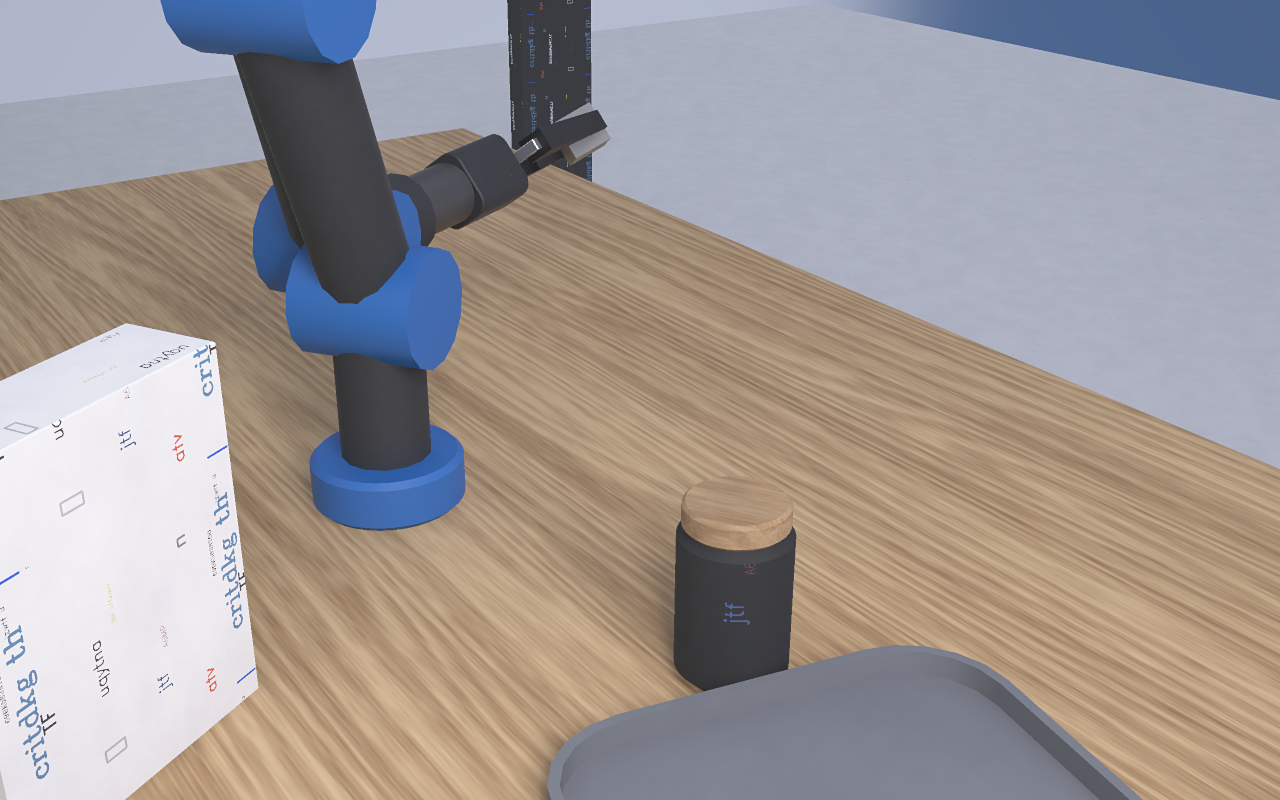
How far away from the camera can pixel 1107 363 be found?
285.4cm

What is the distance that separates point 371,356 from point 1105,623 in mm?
474

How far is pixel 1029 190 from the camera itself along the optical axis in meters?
3.944

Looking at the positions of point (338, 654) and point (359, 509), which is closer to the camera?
point (338, 654)

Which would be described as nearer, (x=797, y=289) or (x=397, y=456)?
(x=397, y=456)

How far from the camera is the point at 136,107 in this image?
474.8cm

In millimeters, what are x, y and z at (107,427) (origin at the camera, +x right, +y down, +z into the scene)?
(-238, 12, 646)

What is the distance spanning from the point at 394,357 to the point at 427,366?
0.024 metres

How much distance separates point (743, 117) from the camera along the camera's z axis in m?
4.679

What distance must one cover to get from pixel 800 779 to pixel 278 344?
685 mm

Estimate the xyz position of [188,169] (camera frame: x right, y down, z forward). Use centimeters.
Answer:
(-127.2, -64.9, 407.8)

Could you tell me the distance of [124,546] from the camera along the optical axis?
670 millimetres

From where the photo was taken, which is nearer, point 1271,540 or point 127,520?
point 127,520

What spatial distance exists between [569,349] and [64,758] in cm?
63.5

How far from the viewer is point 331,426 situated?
42.75 inches

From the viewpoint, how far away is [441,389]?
1.148m

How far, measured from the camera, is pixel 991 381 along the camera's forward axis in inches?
46.06

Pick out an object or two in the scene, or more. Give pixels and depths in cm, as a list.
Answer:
- jar (733, 581): 74.6 cm
